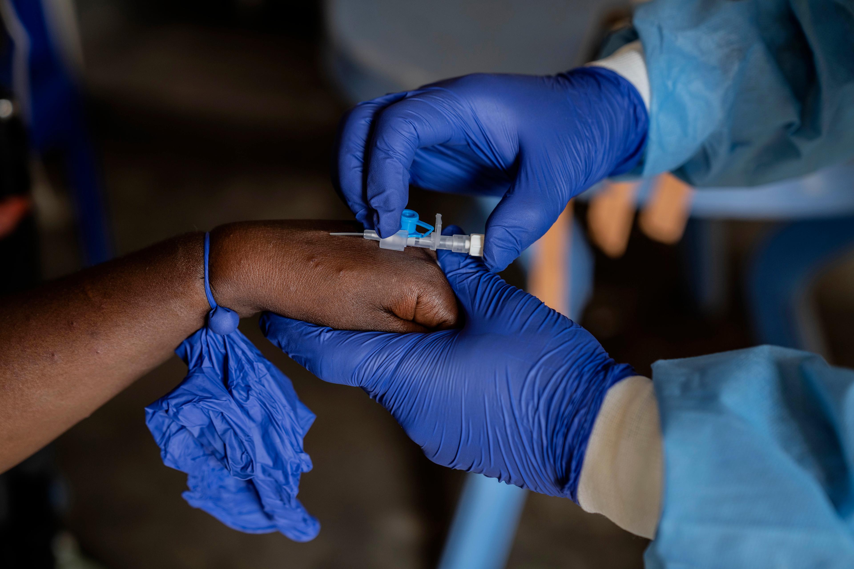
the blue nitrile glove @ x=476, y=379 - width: 3.2 inches
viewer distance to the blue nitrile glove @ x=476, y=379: 12.2 inches
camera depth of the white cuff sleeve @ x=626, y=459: 11.1 inches
